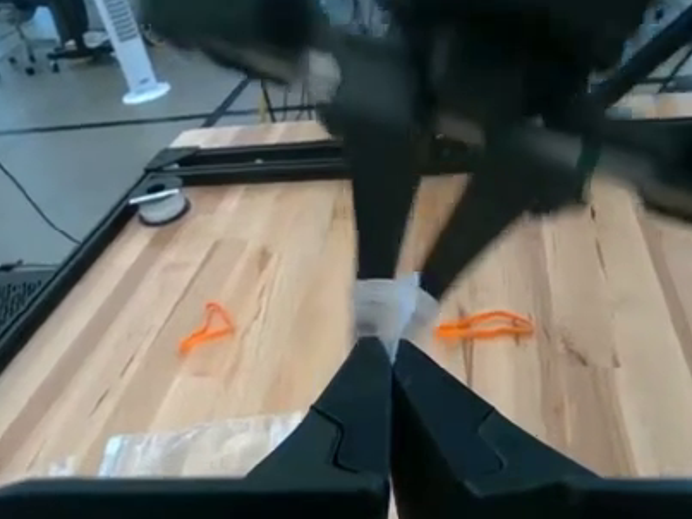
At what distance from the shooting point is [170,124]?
313.5 cm

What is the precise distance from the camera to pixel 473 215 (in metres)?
0.15

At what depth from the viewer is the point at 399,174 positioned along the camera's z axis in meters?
0.15

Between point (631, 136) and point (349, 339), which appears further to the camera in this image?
point (349, 339)

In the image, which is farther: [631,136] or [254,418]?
[254,418]

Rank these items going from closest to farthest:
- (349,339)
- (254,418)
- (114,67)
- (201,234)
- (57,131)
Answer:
(254,418)
(349,339)
(201,234)
(57,131)
(114,67)

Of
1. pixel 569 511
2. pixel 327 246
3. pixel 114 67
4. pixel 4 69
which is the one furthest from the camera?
pixel 4 69

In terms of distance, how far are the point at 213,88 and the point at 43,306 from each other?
10.389 feet

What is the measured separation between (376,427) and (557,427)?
354 mm

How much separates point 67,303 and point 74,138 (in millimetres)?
3009

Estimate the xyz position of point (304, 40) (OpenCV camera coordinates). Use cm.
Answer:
(-1.2, -6.3, 16.1)

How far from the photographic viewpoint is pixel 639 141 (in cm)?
14.7

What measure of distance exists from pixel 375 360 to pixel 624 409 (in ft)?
1.16

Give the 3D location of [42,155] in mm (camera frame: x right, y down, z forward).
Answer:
(-1700, -580, 3066)

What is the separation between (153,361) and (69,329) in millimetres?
123

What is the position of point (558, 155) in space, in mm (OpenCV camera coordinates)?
(53, -26, 141)

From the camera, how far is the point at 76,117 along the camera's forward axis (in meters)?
3.47

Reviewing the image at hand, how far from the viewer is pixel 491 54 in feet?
0.47

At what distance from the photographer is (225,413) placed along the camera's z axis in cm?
43.5

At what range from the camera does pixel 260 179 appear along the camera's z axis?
730 millimetres

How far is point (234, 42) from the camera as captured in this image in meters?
0.15

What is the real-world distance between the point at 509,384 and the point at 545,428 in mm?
44
